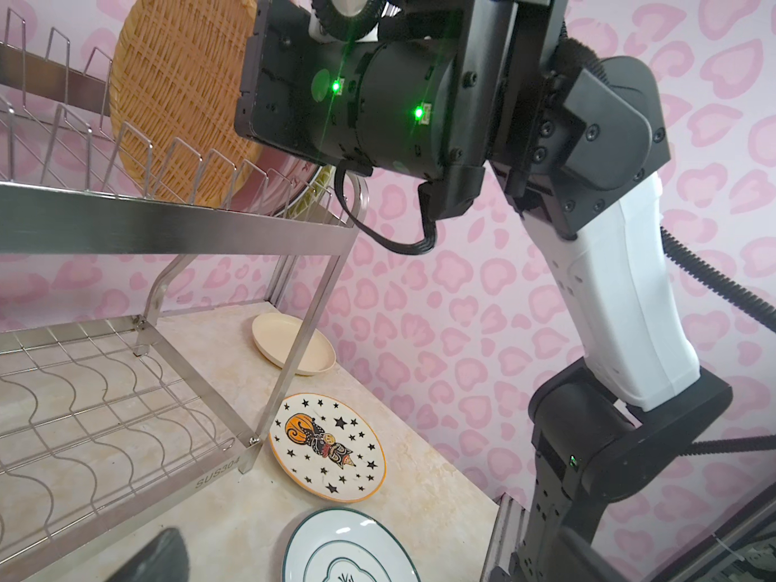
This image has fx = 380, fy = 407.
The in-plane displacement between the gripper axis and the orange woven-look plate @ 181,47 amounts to 15.3 cm left and 15.2 cm up.
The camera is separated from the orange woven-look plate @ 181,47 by 32.7 cm.
